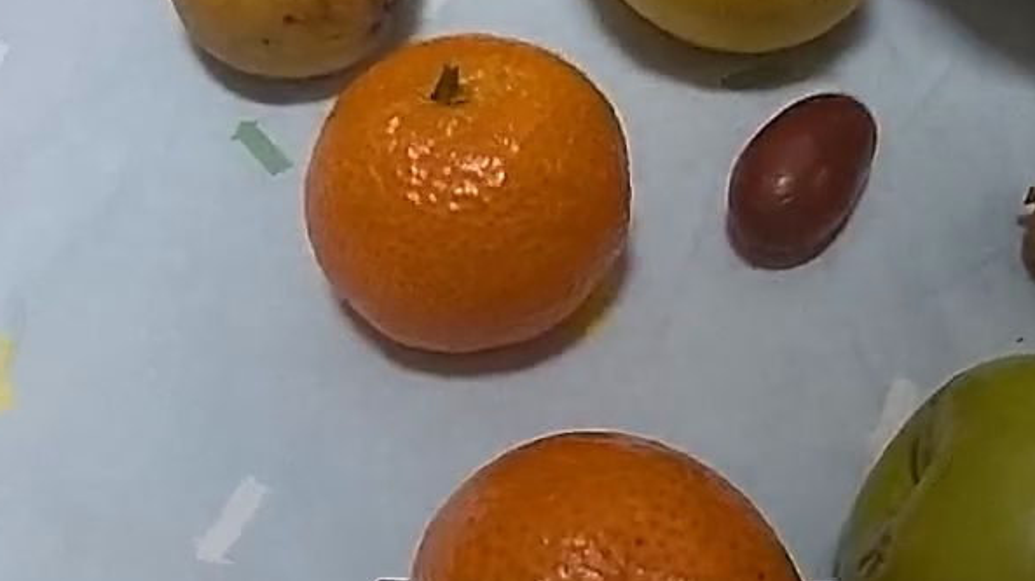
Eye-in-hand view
Hit the red date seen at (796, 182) from its right side, as seen in the image: would it move toward the picture's middle?

yes

Suppose the image is mirrored across its horizontal midline. Is the red date then right or left of centre?

right

